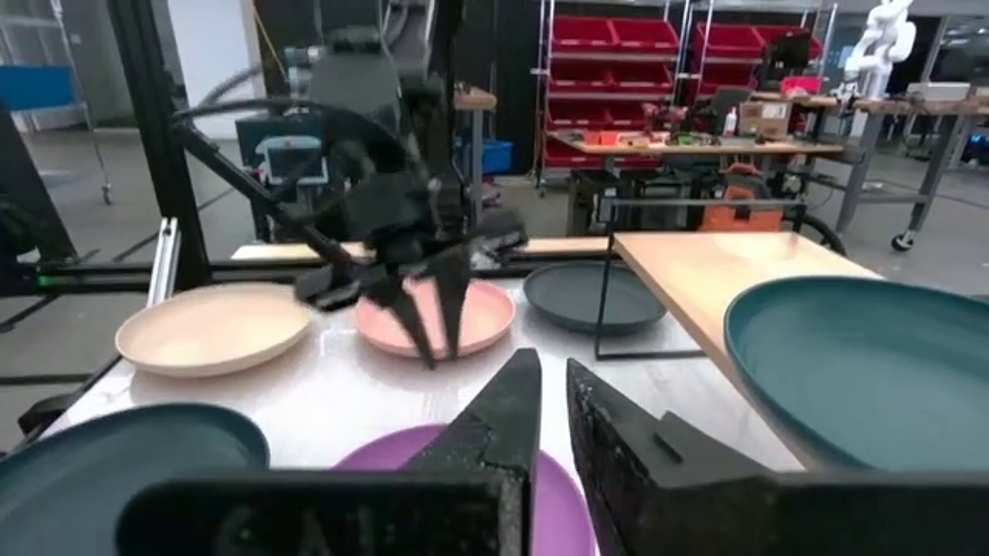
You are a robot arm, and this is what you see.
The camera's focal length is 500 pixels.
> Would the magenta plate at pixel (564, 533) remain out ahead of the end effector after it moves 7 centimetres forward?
yes
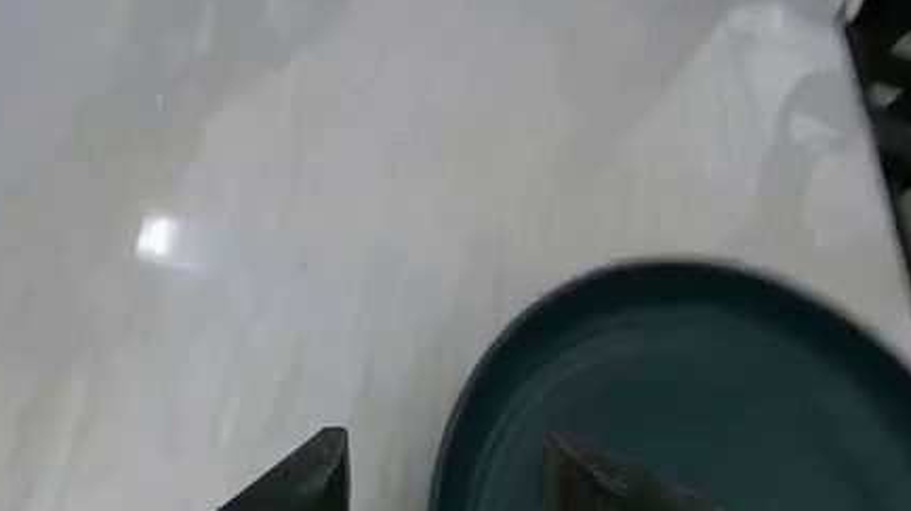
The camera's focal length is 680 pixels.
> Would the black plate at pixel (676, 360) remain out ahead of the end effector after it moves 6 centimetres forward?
yes
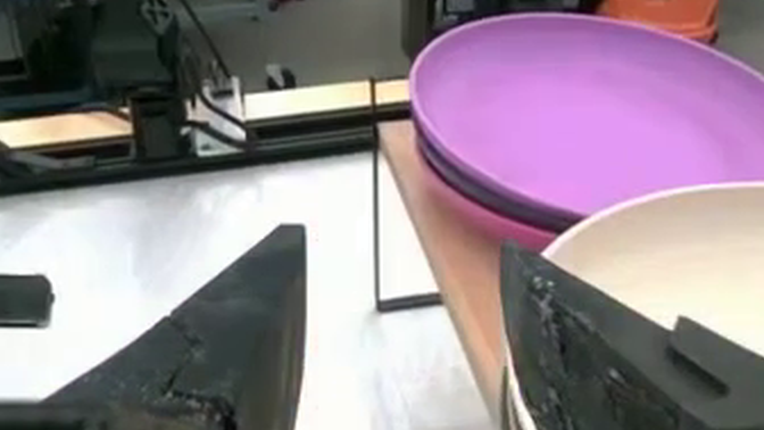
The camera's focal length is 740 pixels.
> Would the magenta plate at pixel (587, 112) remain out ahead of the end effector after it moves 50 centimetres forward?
no
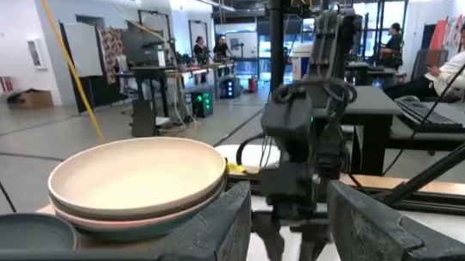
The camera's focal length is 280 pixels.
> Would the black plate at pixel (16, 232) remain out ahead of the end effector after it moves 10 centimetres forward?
yes
